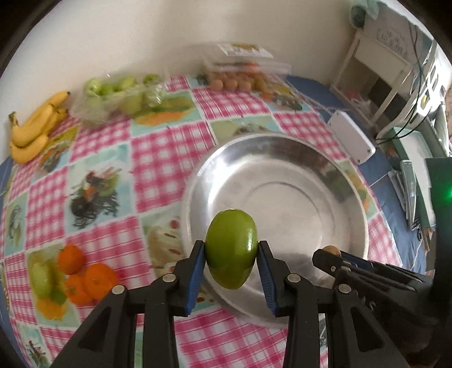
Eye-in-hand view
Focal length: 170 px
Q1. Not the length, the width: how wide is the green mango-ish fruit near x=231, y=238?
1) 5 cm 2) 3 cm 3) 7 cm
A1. 2

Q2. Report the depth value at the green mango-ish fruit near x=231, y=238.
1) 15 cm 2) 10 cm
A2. 2

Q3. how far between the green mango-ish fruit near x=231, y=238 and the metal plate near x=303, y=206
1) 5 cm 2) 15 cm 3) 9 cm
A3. 2

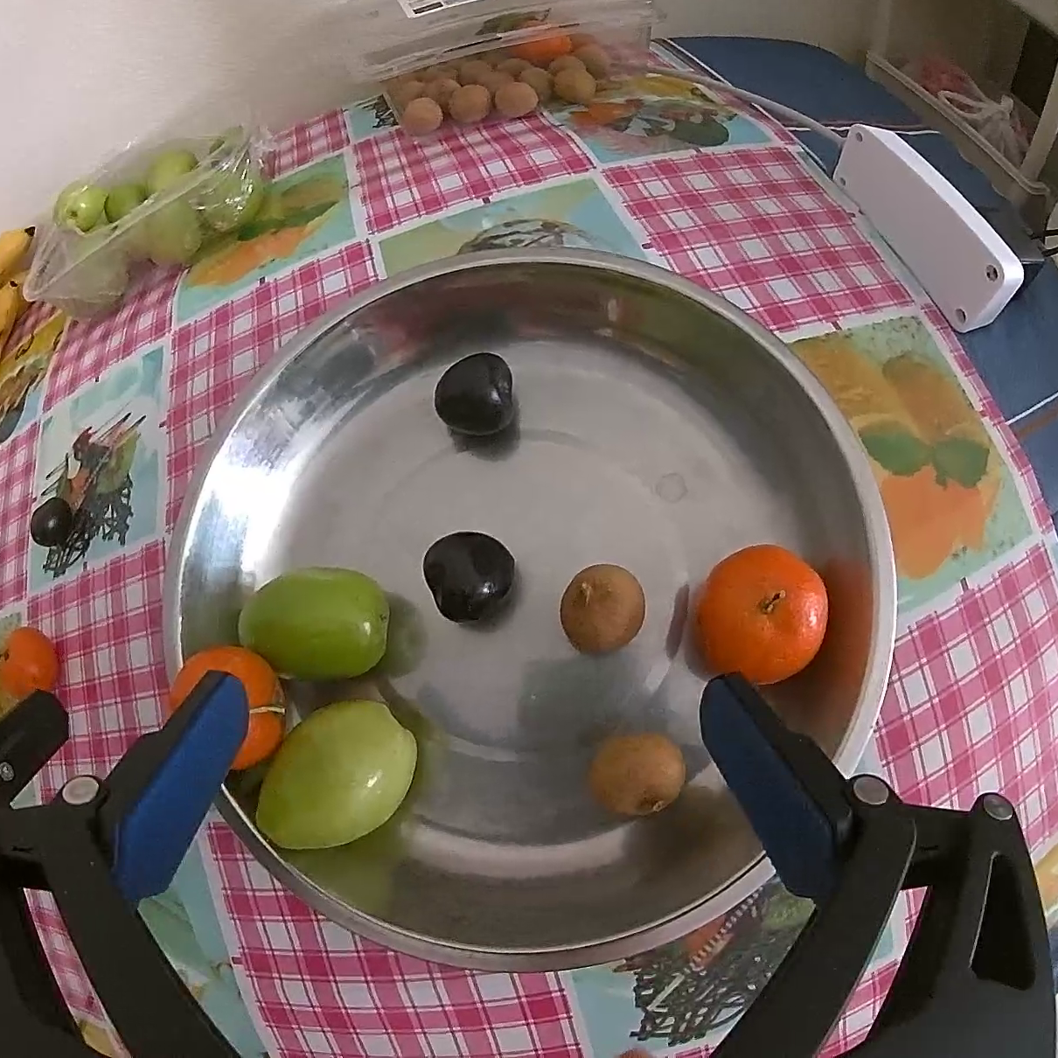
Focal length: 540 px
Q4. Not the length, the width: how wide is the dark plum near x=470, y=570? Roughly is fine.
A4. 3 cm.

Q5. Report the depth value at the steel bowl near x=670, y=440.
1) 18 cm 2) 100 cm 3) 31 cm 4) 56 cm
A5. 1

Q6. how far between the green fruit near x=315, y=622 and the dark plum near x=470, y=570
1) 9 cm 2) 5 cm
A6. 2

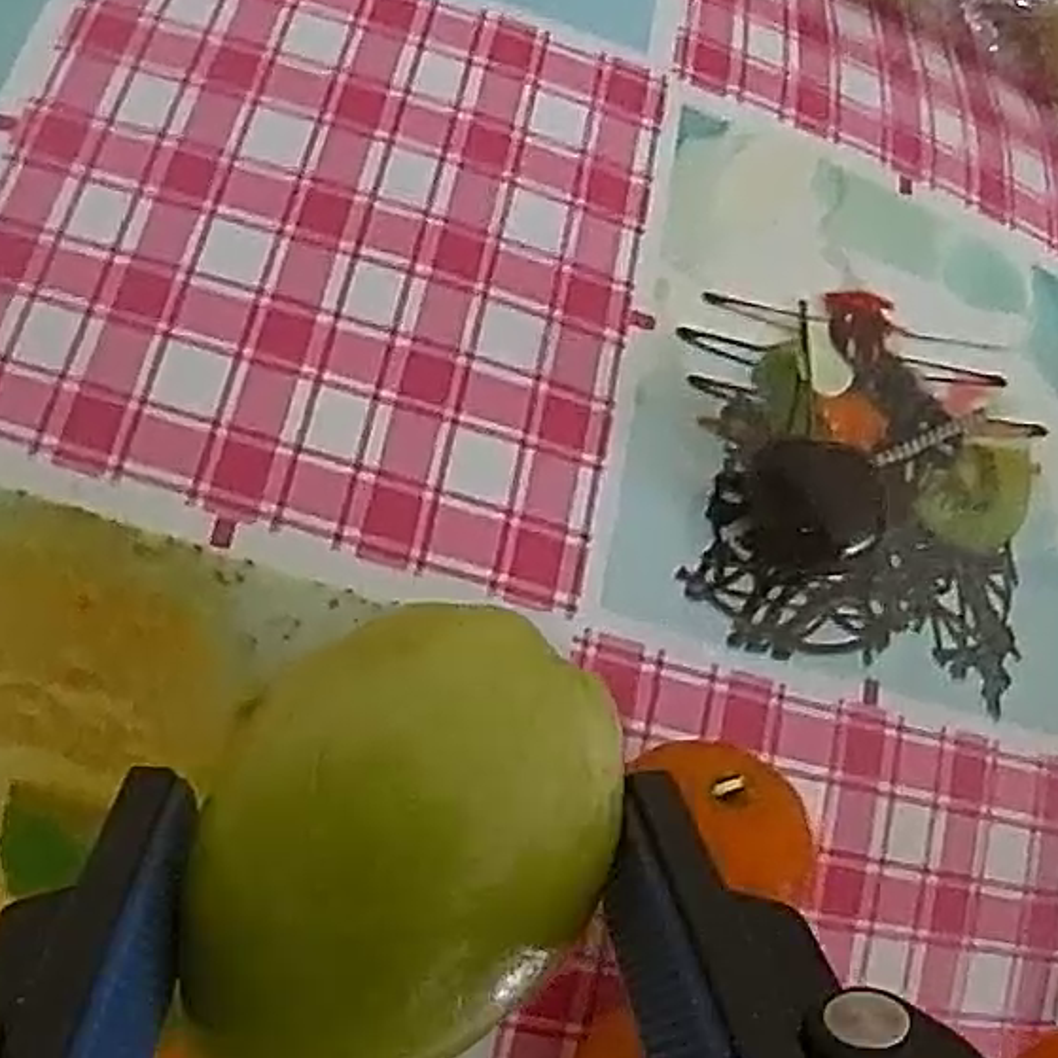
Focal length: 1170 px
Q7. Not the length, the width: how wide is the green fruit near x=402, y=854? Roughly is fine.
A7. 4 cm.

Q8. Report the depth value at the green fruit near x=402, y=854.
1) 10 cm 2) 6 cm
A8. 1

